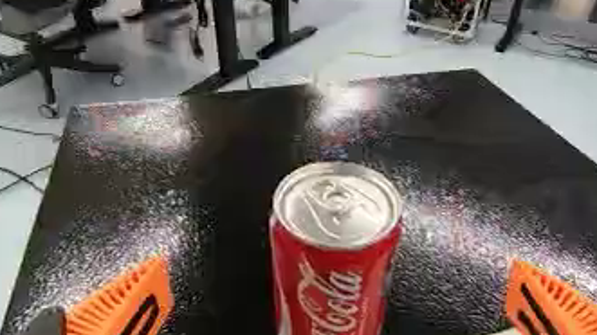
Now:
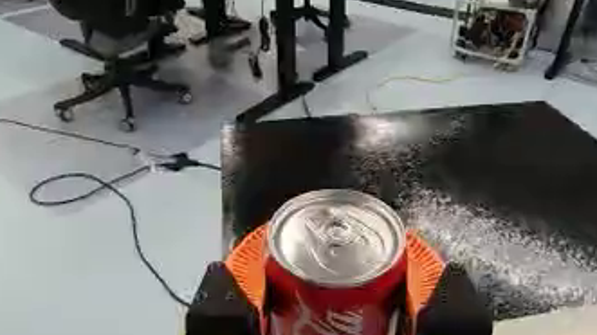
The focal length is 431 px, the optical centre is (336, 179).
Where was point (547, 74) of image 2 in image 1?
[498, 47]
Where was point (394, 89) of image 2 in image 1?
[343, 65]
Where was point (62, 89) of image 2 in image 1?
out of view
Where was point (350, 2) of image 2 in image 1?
out of view
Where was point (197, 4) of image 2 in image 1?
out of view
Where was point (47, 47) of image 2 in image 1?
out of view
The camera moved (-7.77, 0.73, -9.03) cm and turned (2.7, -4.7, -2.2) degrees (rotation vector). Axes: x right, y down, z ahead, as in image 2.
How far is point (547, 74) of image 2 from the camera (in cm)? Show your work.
Match in image 1: (498, 47)
Lens distortion: small
Without the rotation = (498, 47) rotated by (-2.7, 4.7, 2.2) degrees = (542, 72)
Disparity in x = 542 − 547 = -5 px, too small to triangulate
Estimated depth ≈ 285.7 cm
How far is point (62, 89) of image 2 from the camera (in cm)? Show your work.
Match in image 1: out of view, so can't triangulate
Estimated depth ≈ 238.2 cm
